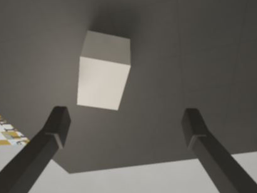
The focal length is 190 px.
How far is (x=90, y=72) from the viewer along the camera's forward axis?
14.4 centimetres

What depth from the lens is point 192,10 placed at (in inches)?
5.80

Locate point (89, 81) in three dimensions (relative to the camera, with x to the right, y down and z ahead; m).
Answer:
(-0.031, -0.012, 0.151)

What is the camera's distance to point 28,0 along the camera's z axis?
142mm

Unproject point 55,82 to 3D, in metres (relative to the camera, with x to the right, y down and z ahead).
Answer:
(-0.076, -0.015, 0.201)

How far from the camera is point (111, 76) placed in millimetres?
147

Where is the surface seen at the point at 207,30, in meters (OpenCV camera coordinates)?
(0.066, -0.055, 0.160)

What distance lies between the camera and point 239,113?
24.2 centimetres

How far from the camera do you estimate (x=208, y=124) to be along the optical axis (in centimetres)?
25.8

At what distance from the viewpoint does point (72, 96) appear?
8.54 inches

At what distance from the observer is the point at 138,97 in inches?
8.64

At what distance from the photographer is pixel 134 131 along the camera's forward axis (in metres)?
0.27
